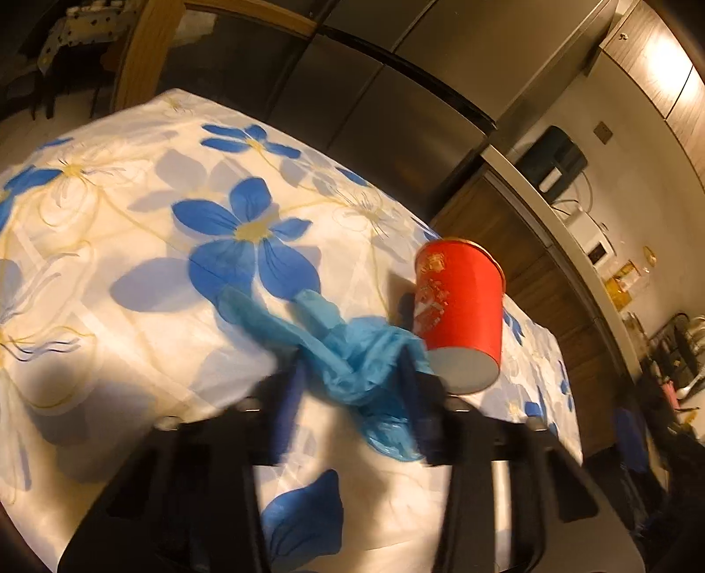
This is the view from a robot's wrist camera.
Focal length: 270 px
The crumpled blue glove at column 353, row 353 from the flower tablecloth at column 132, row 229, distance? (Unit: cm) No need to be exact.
Best guess: 12 centimetres.
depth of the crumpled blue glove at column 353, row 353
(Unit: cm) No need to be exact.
11 centimetres from the camera.
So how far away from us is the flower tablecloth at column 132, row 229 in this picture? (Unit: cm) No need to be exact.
Around 10 centimetres.
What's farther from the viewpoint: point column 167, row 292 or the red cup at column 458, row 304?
The red cup at column 458, row 304 lies farther out.
